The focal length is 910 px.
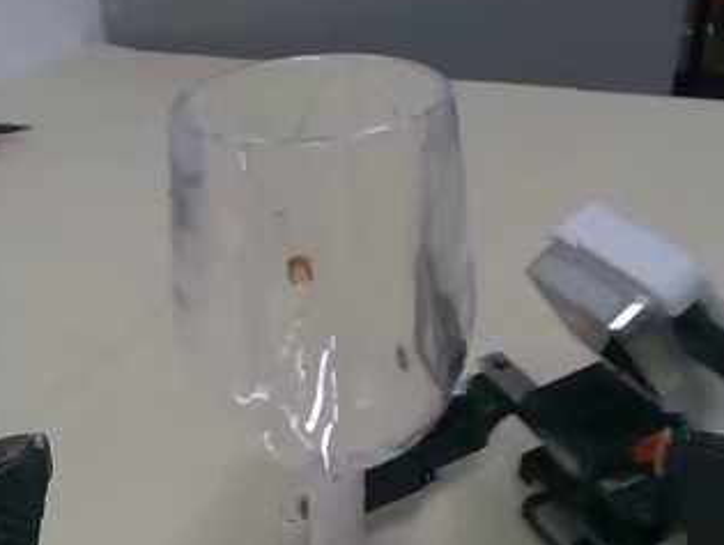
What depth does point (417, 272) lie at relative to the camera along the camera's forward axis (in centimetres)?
19.9

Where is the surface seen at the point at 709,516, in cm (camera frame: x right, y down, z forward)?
(3.6, 2.6, 9.5)

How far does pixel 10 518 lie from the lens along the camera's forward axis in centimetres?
8.5

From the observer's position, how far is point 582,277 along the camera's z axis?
0.27 meters

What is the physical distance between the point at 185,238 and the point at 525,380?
18.0cm

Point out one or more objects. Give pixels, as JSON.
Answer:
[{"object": "glass", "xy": [318, 261]}]

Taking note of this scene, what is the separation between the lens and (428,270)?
202 mm

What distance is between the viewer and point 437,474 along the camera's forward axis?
35.1 cm

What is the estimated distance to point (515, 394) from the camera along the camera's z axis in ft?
1.08

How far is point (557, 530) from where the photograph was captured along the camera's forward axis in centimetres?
30.6

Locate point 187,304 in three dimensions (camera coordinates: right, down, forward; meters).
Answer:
(-0.040, 0.007, 0.204)

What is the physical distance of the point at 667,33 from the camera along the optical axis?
90.2 cm
